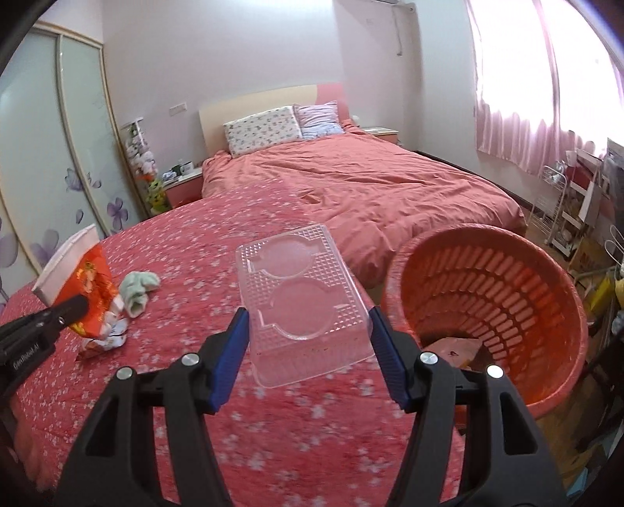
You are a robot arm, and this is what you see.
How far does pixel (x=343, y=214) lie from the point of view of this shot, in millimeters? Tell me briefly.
The camera sees pixel (x=343, y=214) at a depth of 843 millimeters.

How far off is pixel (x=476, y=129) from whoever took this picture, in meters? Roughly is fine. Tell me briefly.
Measured from the camera, pixel (x=476, y=129) is 1.77 meters away.

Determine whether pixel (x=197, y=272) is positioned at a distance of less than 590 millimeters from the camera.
Yes.

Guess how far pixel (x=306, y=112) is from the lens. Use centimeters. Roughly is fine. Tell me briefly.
Pixel (x=306, y=112) has a depth from the camera of 202 centimeters.

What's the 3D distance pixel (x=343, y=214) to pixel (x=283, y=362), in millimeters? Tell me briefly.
Pixel (x=283, y=362) lies at a distance from pixel (x=343, y=214) of about 769 millimeters.

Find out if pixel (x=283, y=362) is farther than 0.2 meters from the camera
No.

